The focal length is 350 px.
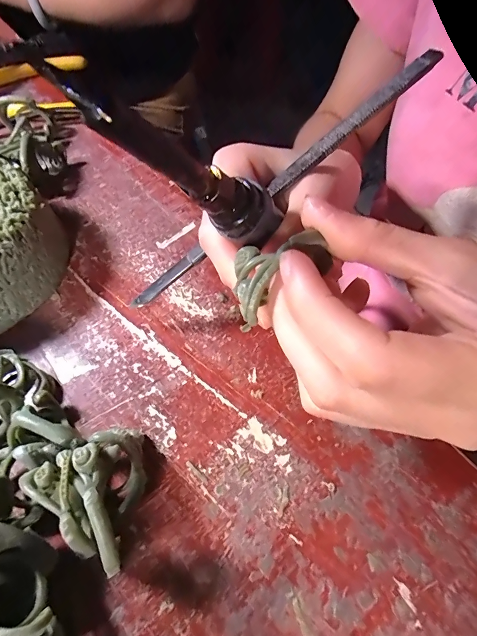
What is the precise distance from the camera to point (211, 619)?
126 millimetres

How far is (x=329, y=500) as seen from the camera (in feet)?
0.483

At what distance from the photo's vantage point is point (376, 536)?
0.141m

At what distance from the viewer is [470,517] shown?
0.145m

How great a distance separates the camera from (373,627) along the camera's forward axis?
0.416 ft

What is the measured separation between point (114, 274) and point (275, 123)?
1689 mm

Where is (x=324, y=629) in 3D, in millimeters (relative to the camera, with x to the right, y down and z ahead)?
(31, 112, 126)

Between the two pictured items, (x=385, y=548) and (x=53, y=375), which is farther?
(x=53, y=375)

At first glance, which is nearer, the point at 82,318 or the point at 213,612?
the point at 213,612

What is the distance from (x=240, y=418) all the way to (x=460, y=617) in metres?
0.108

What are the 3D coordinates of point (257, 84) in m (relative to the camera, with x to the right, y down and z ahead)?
(0.083, -0.997, 1.501)

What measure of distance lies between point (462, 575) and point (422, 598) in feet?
0.063

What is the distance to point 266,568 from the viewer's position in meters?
0.135

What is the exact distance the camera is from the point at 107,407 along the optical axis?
165 mm

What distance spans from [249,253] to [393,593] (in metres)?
0.137

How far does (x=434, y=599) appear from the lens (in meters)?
0.131

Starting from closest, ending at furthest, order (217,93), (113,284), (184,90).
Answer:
(113,284)
(184,90)
(217,93)

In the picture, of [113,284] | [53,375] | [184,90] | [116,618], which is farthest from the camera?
[184,90]

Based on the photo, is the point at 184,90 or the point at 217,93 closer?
the point at 184,90

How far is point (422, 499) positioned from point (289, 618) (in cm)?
7.1

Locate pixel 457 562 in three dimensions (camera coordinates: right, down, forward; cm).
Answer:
(8.5, 9.5, 13.7)

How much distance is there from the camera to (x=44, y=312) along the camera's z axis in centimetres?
18.8

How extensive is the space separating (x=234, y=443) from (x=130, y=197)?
174 mm
